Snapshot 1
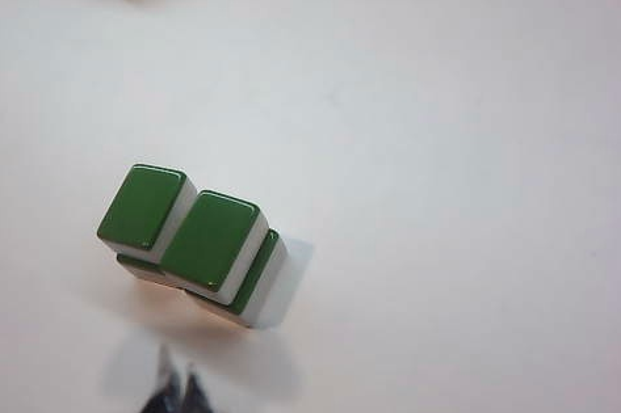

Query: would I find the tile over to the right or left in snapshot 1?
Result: Left.
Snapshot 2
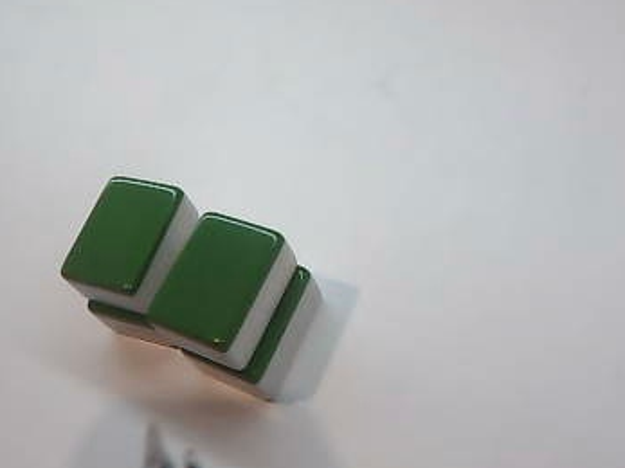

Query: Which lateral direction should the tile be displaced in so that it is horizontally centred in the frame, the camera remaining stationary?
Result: Right.
